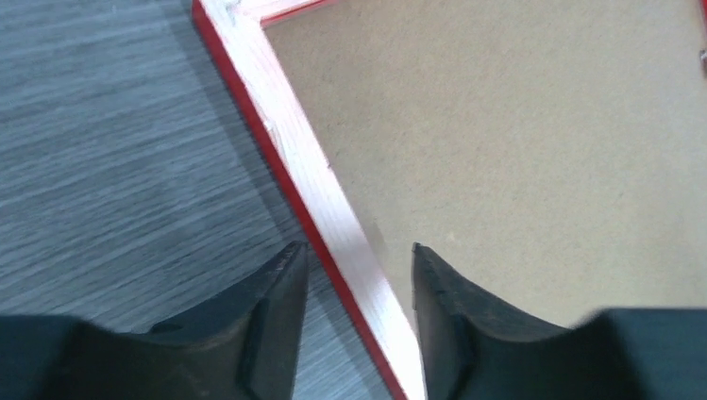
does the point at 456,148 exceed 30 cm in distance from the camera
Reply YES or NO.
NO
